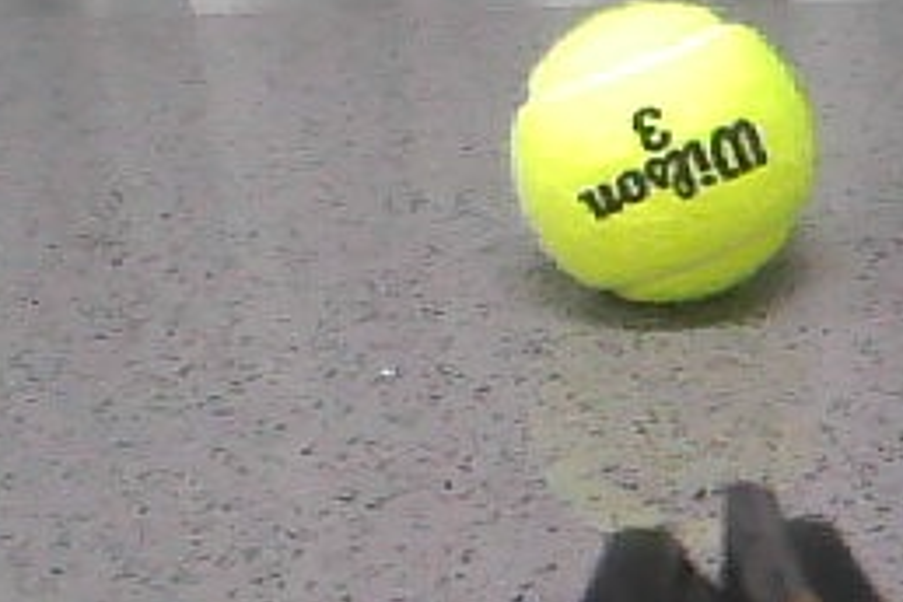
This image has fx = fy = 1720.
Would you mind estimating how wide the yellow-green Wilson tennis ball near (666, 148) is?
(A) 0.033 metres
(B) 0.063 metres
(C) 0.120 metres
B
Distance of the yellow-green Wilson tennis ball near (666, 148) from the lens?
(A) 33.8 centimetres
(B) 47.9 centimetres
A
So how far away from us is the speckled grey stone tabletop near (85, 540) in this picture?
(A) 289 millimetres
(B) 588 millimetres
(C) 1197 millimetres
A
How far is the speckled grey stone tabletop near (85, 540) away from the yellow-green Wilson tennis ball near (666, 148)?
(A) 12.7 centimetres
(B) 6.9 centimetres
A
